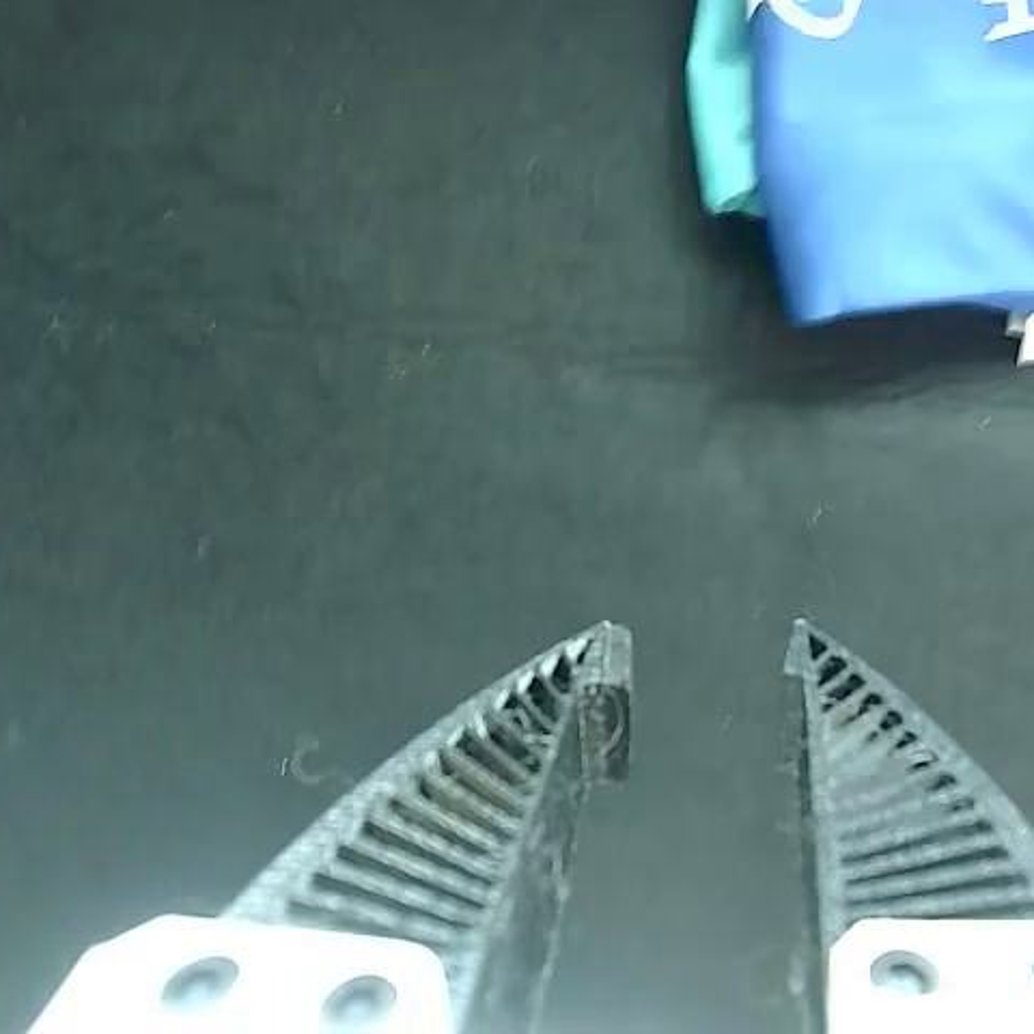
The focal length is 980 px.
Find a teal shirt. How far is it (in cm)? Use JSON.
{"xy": [722, 110], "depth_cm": 31.8}
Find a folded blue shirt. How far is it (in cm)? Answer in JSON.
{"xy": [1009, 175], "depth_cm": 30.0}
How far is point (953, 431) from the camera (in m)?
0.338
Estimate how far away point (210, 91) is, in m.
0.318
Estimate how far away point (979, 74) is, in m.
0.304
